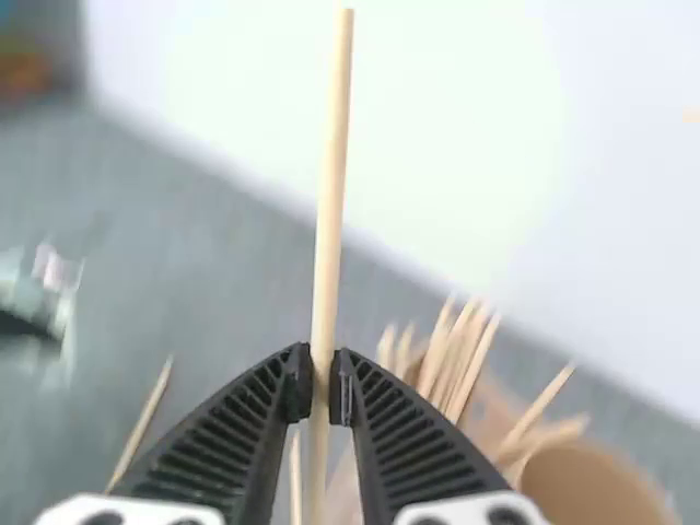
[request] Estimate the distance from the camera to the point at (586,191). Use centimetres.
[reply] 42.7
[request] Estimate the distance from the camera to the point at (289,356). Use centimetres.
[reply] 11.9
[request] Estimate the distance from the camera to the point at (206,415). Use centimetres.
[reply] 9.4
